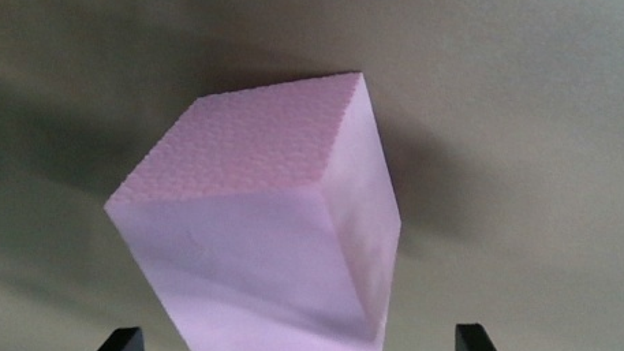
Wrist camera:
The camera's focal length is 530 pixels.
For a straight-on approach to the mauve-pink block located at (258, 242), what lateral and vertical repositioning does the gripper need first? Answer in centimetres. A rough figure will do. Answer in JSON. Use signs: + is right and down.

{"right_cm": -1, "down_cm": -4}

